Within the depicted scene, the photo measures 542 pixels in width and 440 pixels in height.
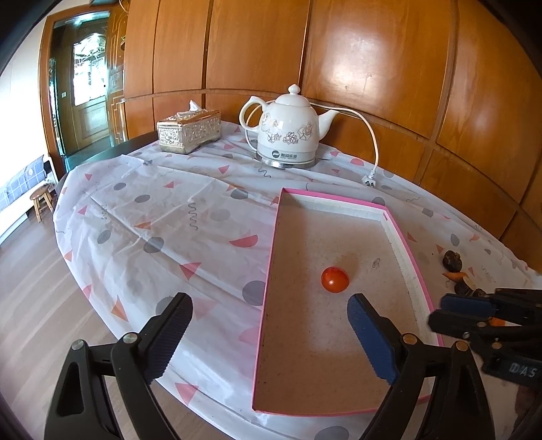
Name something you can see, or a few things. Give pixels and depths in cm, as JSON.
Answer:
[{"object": "silver tissue box", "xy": [189, 132], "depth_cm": 47.7}, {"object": "white floral kettle", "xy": [288, 135], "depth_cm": 41.2}, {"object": "pink-rimmed tray", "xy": [333, 200], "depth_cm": 32.8}, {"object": "red tomato", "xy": [334, 278], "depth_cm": 20.8}]

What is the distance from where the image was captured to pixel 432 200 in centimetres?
42.6

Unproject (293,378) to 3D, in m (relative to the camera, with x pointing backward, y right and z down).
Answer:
(-0.147, 0.021, 0.122)

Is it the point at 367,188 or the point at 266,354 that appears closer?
the point at 266,354

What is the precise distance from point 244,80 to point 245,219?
0.531 metres

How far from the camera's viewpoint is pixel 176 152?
0.506m

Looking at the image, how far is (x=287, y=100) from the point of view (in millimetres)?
396

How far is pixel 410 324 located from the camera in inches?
7.37

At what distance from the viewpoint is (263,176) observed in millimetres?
412

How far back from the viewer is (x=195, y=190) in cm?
35.9

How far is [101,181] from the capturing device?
378mm

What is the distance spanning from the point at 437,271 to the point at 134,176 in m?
0.647

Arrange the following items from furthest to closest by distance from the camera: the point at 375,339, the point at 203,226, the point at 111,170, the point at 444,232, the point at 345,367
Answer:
the point at 111,170
the point at 444,232
the point at 203,226
the point at 345,367
the point at 375,339

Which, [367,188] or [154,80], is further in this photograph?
[154,80]

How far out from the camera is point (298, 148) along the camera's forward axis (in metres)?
0.433

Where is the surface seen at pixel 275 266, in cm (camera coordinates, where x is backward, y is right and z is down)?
(-24.0, 0.7, 3.5)

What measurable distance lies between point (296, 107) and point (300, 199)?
0.757ft

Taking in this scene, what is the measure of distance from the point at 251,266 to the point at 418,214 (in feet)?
1.196
